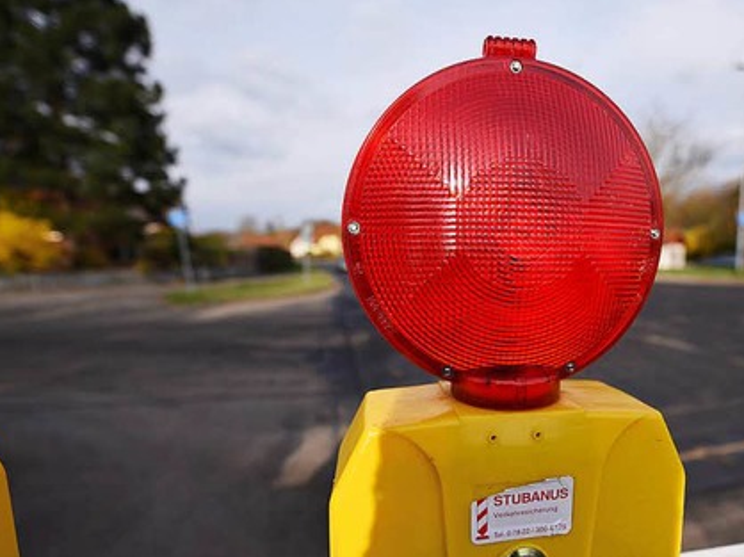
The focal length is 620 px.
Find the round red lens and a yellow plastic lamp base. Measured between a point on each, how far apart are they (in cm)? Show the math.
Round red lens: at (504, 225), depth ≈ 33.7 cm
Yellow plastic lamp base: at (501, 516), depth ≈ 35.7 cm
Gap in the image plane ≈ 16.5 cm
Depth gap = 35.7 - 33.7 = 2.0 cm
Distance = √(gap in the image plane² + depth gap²) = √(16.5² + 2.0²) = 16.6 cm
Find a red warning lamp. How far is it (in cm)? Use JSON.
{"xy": [501, 321], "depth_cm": 35.5}
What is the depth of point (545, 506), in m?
0.362
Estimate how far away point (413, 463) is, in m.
0.349
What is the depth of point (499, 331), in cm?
35.9
